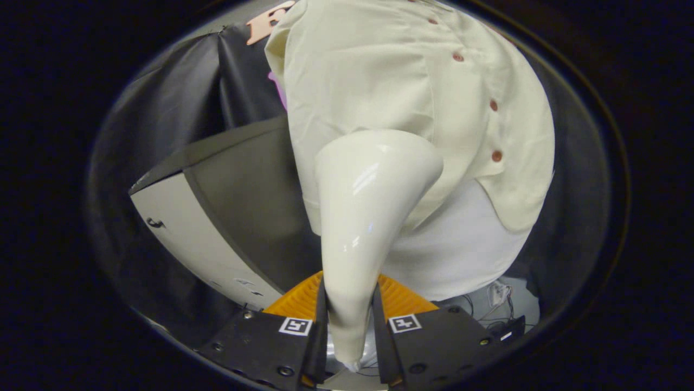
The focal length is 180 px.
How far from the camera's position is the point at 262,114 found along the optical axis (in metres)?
0.480

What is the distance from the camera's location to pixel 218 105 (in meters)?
0.416

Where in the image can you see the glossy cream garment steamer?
(368, 211)

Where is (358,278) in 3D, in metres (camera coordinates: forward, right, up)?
(0.102, 0.005, -0.055)

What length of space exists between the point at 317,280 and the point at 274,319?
2.50 inches

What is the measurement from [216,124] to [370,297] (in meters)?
0.742

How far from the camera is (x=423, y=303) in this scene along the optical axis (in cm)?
8.4

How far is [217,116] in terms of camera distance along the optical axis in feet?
1.450

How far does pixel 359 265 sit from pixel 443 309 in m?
0.059

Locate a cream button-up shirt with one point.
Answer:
(379, 87)

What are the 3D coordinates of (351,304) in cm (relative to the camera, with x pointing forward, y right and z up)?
(10.1, 0.1, -7.9)

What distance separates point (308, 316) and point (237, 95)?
0.718 meters

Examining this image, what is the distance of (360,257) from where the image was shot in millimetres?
102

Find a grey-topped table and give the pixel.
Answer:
(243, 190)

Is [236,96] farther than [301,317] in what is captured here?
Yes

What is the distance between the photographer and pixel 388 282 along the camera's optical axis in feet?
0.391

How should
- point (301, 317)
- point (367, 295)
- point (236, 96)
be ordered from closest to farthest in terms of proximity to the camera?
point (301, 317) → point (367, 295) → point (236, 96)

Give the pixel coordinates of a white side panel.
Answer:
(190, 239)

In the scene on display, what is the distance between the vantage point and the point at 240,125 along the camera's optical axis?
48.6cm

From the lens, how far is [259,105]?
459 mm

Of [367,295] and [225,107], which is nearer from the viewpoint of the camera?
[367,295]
